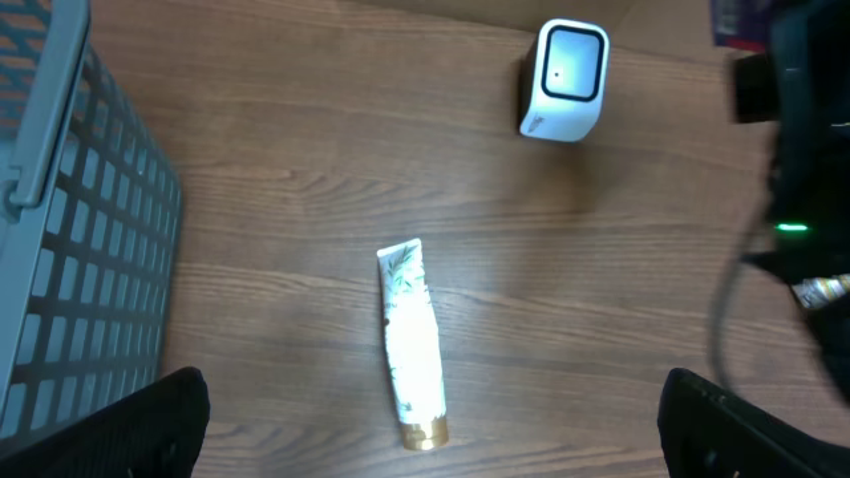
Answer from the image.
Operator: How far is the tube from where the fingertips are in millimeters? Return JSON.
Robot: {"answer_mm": 356}
